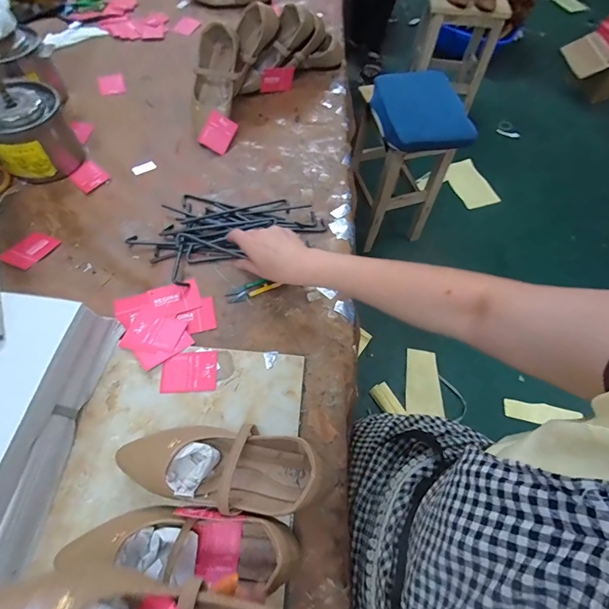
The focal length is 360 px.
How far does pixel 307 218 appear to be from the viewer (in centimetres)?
64.6

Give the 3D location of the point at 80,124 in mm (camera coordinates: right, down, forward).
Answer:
(-460, -369, 736)

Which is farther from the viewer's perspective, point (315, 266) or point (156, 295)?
point (156, 295)

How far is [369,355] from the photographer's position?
4.267ft

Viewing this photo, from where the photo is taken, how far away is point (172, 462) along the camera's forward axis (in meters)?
0.40

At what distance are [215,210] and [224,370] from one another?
31.3 centimetres

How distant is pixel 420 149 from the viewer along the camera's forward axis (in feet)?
3.57

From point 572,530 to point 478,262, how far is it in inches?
70.86

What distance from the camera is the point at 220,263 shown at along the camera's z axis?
585 millimetres

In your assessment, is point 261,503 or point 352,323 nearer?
point 261,503

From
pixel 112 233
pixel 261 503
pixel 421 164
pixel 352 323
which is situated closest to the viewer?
pixel 261 503

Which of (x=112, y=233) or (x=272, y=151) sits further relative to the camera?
(x=272, y=151)

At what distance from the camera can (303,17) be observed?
747 millimetres

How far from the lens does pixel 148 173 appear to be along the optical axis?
70.4 cm

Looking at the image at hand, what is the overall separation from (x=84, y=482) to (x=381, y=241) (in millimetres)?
1361

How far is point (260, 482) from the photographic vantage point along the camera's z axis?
0.41 meters

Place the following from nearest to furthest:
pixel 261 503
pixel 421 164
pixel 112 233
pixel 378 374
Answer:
pixel 261 503 < pixel 112 233 < pixel 378 374 < pixel 421 164

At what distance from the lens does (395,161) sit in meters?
1.12

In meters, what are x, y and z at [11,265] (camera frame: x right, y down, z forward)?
(-0.468, -0.062, 0.572)

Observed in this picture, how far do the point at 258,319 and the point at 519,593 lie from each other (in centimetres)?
41.2

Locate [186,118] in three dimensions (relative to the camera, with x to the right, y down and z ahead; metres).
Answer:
(-0.258, -0.405, 0.783)

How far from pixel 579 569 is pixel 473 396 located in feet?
3.72

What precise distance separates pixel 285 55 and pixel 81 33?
0.56 metres
